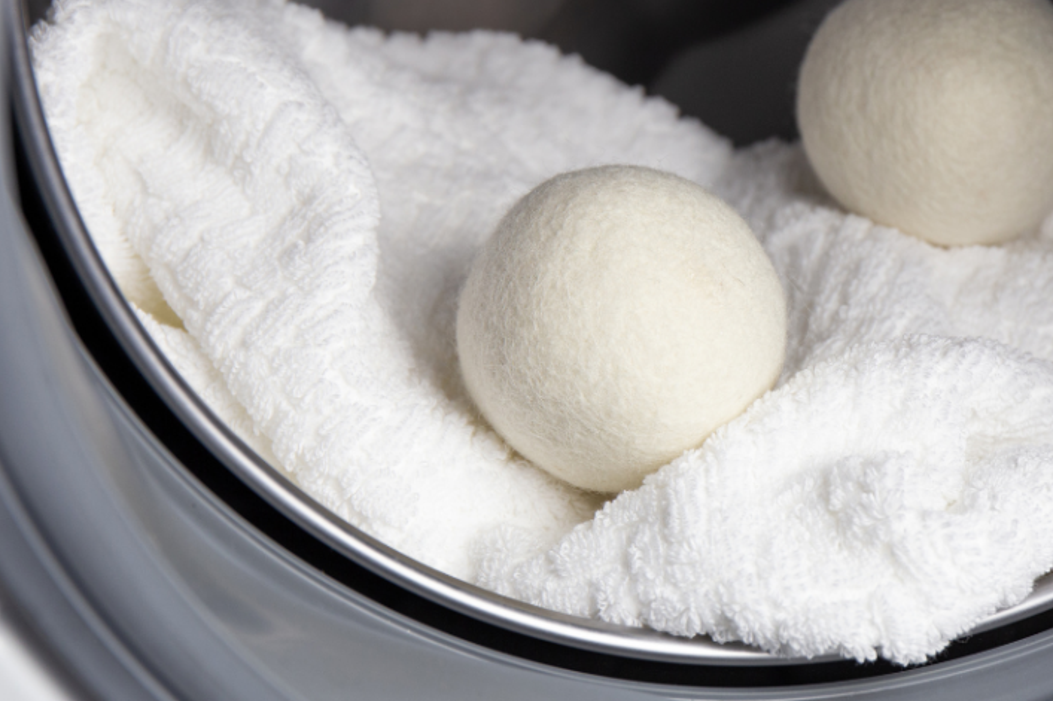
<question>Before the grasp: does the wool dryer ball at (618, 322) fit within a 10cm grip aperture?</question>
<answer>yes</answer>
<question>For this photo, is the wool dryer ball at (618, 322) or the folded towel at (886, 325) closer to the camera?</question>
<answer>the wool dryer ball</answer>
